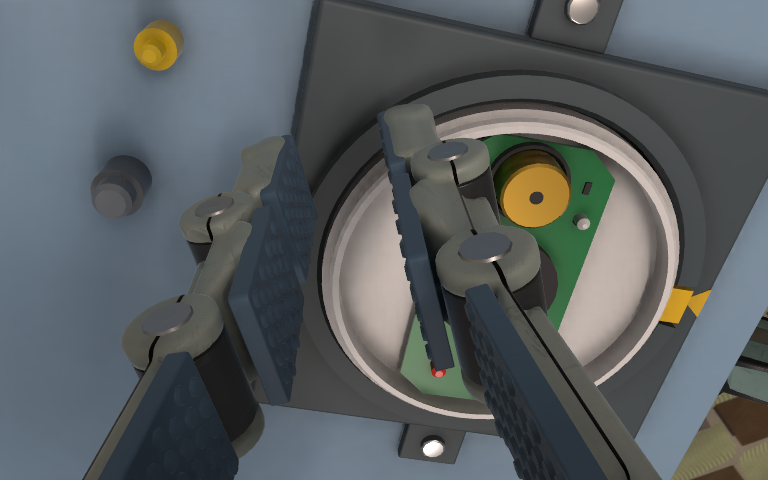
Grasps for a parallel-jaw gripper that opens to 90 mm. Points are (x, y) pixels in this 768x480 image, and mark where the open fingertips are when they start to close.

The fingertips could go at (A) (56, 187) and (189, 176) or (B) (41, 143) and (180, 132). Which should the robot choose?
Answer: A

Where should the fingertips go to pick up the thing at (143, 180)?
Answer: [[69, 146], [180, 211]]

